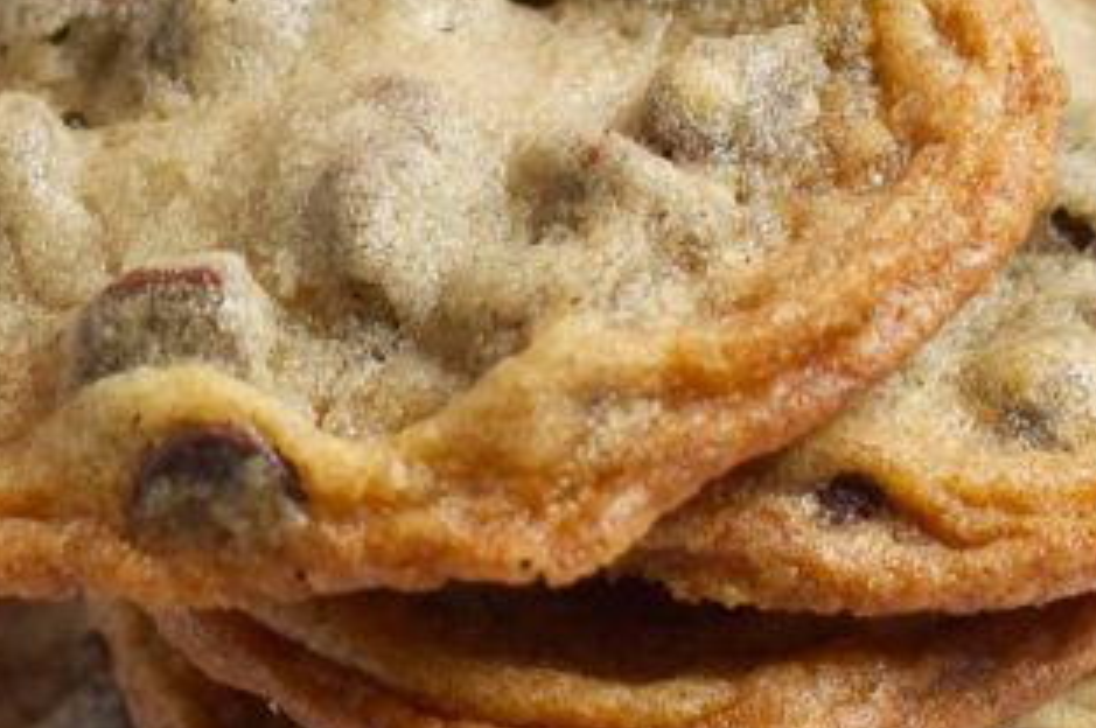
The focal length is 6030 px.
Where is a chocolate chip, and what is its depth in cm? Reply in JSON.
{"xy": [169, 320], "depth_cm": 36.7}
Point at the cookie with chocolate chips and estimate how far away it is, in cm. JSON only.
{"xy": [379, 169], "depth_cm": 37.4}
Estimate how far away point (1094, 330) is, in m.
0.376
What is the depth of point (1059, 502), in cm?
36.1
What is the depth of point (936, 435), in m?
0.366
